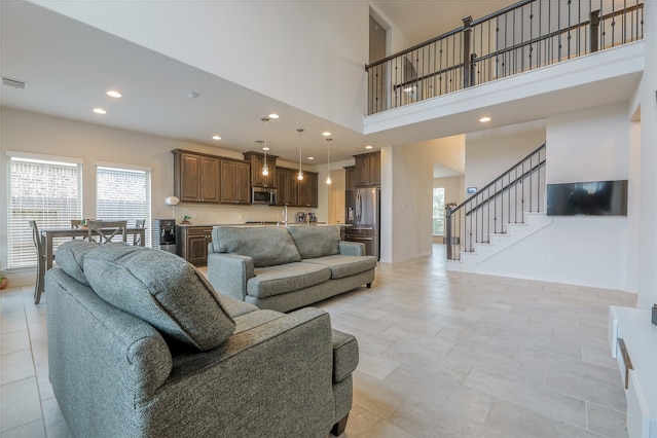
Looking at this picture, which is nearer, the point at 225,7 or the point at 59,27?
the point at 59,27

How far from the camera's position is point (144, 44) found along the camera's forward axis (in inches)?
110

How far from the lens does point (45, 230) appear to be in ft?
11.2

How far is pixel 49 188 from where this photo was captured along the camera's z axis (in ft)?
15.5

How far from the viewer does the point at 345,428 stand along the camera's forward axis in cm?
145

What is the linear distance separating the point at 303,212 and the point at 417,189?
3.52m

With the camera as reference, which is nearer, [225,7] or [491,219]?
[225,7]

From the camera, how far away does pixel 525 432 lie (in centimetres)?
143

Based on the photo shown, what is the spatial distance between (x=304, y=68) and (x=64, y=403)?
4684 millimetres

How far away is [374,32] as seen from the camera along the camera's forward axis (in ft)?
24.2

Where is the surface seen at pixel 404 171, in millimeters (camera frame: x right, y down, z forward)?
(1944, -1219, 7030)

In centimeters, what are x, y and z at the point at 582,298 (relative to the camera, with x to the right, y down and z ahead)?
(344, 108, 373)

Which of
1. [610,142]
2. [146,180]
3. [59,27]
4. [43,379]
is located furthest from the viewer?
[146,180]

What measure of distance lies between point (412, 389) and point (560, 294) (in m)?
3.51

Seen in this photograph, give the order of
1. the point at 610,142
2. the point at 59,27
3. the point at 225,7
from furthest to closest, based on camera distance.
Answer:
the point at 610,142
the point at 225,7
the point at 59,27

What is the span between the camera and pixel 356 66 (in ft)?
18.5

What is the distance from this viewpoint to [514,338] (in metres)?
2.51

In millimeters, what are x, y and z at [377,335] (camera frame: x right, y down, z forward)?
(460, 1089, 2565)

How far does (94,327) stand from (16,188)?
5.54m

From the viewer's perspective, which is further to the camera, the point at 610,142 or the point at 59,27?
the point at 610,142

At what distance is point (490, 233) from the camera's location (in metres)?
5.44

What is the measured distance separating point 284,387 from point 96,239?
4.88 meters

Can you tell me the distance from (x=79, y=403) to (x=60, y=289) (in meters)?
0.55
